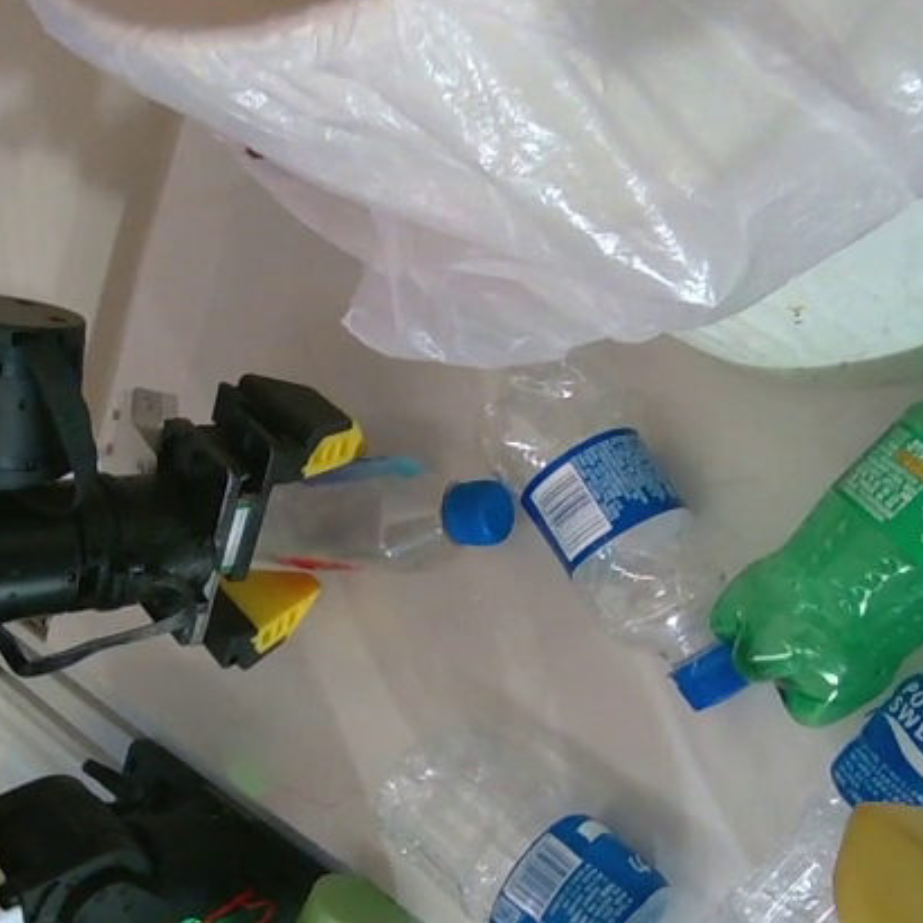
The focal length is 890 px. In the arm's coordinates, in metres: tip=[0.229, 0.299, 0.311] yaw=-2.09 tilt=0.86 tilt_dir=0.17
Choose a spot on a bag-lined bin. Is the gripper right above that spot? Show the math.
Bag-lined bin: at (632, 169)
Going straight down, the gripper lands at: (862, 727)
Gap right in the picture ≈ 0.015 m (measured in the arm's xy plane; from this camera angle, the point appears left of the landing spot)
Gap up in the picture ≈ 0.087 m
Picture right, in the arm's axes = (cos(yaw), sin(yaw)) = (cos(-2.09), sin(-2.09)) = (-0.496, -0.868)
Picture up, in the arm's axes = (-sin(yaw), cos(yaw)) = (0.868, -0.496)
Move = gap right * picture right + gap up * picture up = 0.015 * (-0.496, -0.868) + 0.087 * (0.868, -0.496) = (0.068, -0.056) m
Target = tip + move = (0.229, 0.299) + (0.068, -0.056) = (0.297, 0.243) m
Length of the move = sqrt(0.068^2 + (-0.056)^2) = 0.088 m
Lined up (within 0.02 m)? 0.088 >= 0.02, so no
